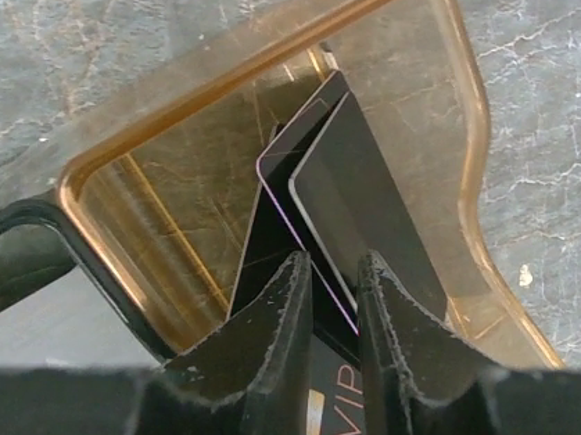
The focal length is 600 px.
<question>how much deeper in the frame is the spot at x=517, y=306 than the spot at x=325, y=274</question>
<answer>3.4 inches</answer>
<question>how much deeper in the frame is the spot at x=158, y=255 than the spot at x=265, y=256</question>
<answer>1.1 inches</answer>
<question>What's the z-distance of the spot at x=197, y=53 from the camera?</question>
<answer>6.4 inches</answer>
<question>The spot at x=312, y=105 is how far from the spot at x=325, y=274?</question>
<answer>1.9 inches</answer>
<question>Give the depth of the spot at x=312, y=105 relative to the camera.</question>
<answer>6.5 inches</answer>
<question>Guess how far the spot at x=323, y=129 is from the lens.</question>
<answer>6.4 inches</answer>
